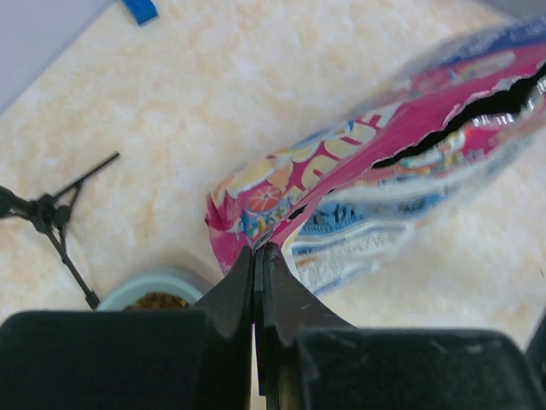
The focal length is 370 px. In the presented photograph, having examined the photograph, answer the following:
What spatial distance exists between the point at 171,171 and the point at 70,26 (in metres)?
0.25

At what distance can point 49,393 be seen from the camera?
1.14 inches

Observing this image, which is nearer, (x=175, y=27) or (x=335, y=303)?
(x=335, y=303)

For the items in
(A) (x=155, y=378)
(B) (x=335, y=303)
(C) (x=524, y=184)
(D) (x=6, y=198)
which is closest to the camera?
(A) (x=155, y=378)

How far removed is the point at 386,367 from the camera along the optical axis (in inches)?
1.25

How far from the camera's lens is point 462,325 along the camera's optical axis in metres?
0.43

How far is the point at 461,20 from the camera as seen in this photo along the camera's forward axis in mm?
542

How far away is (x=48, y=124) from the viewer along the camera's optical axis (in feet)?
1.55

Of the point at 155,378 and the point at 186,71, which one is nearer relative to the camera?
the point at 155,378

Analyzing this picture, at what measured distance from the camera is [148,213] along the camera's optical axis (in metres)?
0.45

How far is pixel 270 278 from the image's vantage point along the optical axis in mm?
108

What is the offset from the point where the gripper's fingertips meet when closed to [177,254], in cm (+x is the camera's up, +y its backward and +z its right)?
(-4.1, -29.1, -11.0)

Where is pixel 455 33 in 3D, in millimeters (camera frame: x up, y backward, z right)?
(247, -536, 263)

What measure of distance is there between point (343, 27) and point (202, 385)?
57.7 centimetres

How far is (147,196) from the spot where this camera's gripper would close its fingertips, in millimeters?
344

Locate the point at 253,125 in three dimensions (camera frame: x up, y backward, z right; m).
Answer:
(0.105, -0.486, -0.026)

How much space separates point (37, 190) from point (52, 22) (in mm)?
222

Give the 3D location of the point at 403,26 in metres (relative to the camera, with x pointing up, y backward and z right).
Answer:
(0.258, -0.535, 0.187)

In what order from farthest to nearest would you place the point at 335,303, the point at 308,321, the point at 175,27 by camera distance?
the point at 175,27, the point at 335,303, the point at 308,321

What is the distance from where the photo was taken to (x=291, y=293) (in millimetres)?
97

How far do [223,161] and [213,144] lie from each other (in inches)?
1.03

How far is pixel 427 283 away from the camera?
0.45 meters

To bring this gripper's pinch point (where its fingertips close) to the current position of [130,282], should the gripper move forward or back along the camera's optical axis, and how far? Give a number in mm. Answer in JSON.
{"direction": "forward", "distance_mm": 231}

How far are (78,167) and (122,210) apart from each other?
0.08 meters

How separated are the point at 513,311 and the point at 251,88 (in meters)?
0.43

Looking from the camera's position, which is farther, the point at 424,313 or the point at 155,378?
the point at 424,313

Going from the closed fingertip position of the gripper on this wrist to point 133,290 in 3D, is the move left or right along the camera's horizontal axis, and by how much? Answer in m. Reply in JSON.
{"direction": "left", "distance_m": 0.143}
